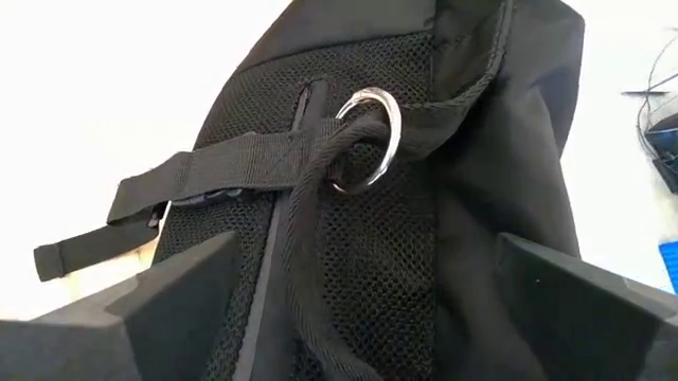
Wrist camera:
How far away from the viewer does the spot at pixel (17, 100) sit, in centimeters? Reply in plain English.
The spot at pixel (17, 100) lies at roughly 27.9cm from the camera.
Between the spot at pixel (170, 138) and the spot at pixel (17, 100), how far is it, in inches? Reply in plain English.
The 3D distance between the spot at pixel (17, 100) and the spot at pixel (170, 138) comes to 4.6in.
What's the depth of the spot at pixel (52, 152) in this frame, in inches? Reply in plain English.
The range from the camera to the spot at pixel (52, 152) is 10.9in.
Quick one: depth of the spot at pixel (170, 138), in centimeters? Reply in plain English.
In camera coordinates, the spot at pixel (170, 138) has a depth of 32.0cm.
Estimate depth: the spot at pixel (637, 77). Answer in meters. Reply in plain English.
The depth of the spot at pixel (637, 77) is 2.568m.
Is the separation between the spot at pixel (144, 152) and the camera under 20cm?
No
